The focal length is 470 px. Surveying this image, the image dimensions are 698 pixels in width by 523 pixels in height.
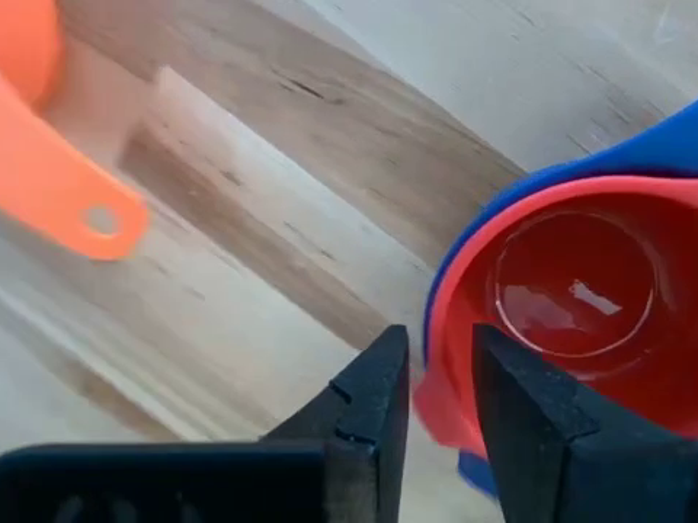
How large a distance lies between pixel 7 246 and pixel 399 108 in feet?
0.580

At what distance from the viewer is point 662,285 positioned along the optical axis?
120mm

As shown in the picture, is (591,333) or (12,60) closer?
(591,333)

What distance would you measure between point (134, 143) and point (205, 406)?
0.359 feet

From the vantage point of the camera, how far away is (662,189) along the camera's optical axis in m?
0.079

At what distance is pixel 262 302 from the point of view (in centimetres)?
18.5

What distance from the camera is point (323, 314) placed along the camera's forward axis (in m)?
0.179

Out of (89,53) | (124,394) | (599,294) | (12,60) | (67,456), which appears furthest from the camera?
(124,394)

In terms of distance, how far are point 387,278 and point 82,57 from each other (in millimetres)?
136

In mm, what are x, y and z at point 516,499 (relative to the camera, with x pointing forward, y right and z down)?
(75, 28, 39)

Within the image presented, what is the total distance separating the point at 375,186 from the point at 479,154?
3.6 cm

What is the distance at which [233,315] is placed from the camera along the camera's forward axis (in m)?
0.191

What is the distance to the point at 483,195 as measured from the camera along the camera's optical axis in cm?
15.0

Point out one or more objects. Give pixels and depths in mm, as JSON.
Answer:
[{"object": "red cup", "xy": [595, 304], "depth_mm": 134}]

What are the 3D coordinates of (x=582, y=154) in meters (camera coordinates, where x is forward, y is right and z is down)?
(0.138, 0.072, -0.033)

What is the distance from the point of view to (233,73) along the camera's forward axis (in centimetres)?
16.5

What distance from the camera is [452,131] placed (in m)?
0.148

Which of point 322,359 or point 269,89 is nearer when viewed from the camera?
point 269,89
